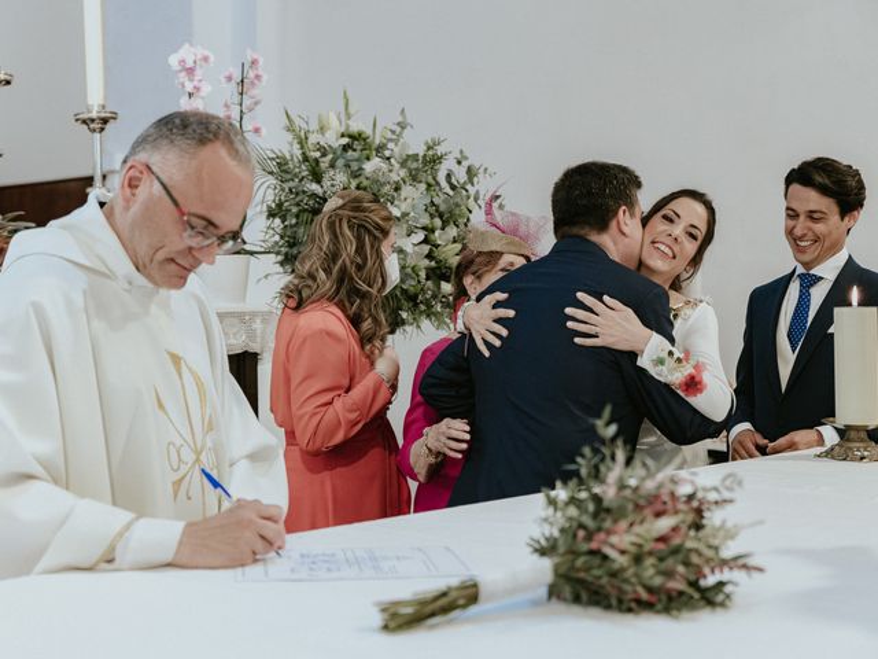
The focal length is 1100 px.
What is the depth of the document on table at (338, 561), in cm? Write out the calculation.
Edges: (239, 571), (467, 565)
True span ≈ 37.2 cm
Span in pixels = √((467 - 239)² + (571 - 565)²) = 228 px
Distance from the camera = focal length × true span / span in pixels = 1100 × 37.2 / 228 = 179.5 cm
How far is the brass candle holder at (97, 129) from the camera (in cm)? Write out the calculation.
Edges: (103, 104), (91, 192)
True span ≈ 27.8 cm
Span in pixels = √((103 - 91)² + (192 - 104)²) = 89 px
Distance from the camera = focal length × true span / span in pixels = 1100 × 27.8 / 89 = 343.6 cm
